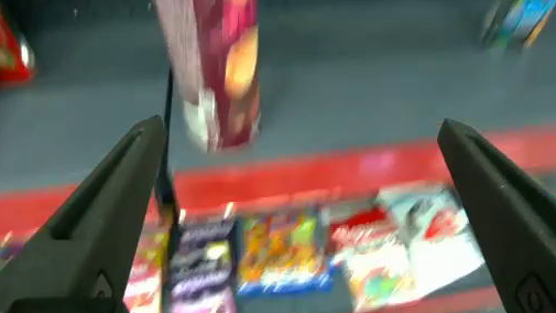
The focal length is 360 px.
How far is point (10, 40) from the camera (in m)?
0.392
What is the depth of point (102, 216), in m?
0.084
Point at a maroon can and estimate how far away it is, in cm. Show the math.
Pixel: (216, 41)
Edge pixels: (167, 46), (257, 43)
Apparent size = √((257 − 167)² + (46 − 43)²) = 90 px
Actual size ≈ 6.4 cm
Distance = focal length × actual size ÷ apparent size = 360 × 6.4 ÷ 90 = 25.6 cm
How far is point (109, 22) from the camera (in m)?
0.491
